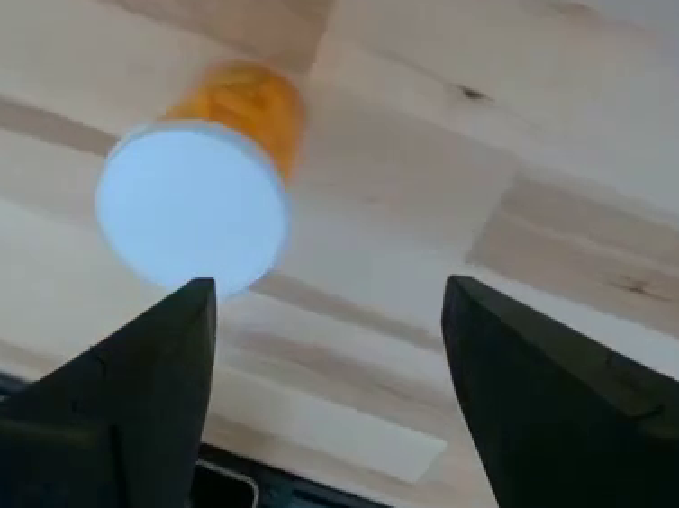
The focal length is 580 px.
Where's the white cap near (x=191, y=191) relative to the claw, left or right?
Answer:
Left.
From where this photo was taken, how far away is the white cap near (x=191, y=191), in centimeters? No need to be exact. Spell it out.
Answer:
Thirteen centimetres.
